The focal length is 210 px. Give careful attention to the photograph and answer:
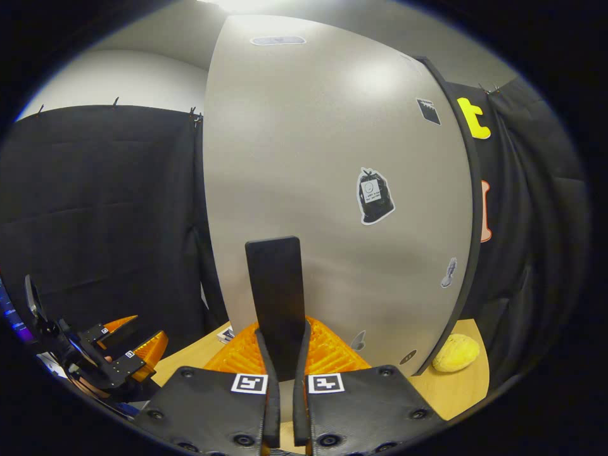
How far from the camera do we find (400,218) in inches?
5.65

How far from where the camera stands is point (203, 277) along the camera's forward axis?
101.4cm

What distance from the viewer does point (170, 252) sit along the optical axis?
0.973 m

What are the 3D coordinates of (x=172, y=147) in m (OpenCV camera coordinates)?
(-0.738, -0.537, 0.895)

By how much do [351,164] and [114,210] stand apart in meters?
1.191

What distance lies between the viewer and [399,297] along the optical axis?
151 millimetres

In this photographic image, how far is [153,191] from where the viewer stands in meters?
0.865

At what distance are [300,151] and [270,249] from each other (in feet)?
0.283

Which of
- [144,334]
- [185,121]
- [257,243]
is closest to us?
[257,243]

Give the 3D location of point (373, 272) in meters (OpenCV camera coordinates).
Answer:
(0.055, 0.038, 0.149)

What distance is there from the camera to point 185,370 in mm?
55

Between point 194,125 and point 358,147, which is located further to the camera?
point 194,125

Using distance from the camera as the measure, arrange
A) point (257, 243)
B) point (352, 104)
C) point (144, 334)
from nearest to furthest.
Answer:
point (257, 243)
point (352, 104)
point (144, 334)

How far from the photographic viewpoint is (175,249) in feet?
3.257

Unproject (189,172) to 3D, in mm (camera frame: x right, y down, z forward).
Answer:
(-659, -375, 1008)

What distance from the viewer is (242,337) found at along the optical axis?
0.104 m

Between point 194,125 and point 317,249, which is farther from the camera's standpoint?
point 194,125

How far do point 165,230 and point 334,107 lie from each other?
1143 mm

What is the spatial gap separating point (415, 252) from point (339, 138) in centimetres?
11.8

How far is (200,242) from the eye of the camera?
3.303 ft

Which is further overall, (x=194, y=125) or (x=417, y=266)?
(x=194, y=125)

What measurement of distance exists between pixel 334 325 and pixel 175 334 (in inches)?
52.23

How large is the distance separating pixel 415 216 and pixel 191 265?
1.165 meters
